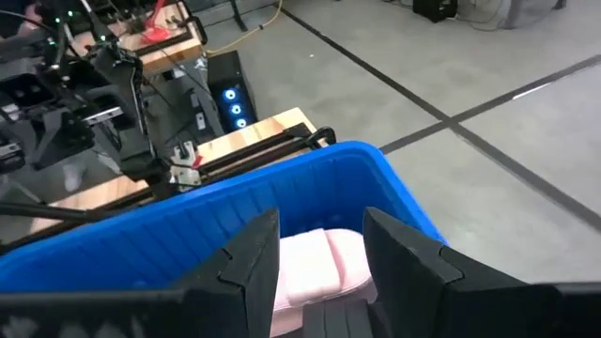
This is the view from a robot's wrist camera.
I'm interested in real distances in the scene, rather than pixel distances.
The estimated distance from the spot at 318,106 to the spot at 392,120 is 0.60 m.
The estimated distance from the spot at 553,273 to the spot at 510,83 is 1.51 m.
The estimated distance from the spot at 153,17 to the spot at 574,236 is 2.36 m.
Of the spot at 574,236 and the spot at 392,120, the lower depth value goes to the spot at 574,236.
In camera coordinates, the spot at 553,273 has a depth of 1.22 m.
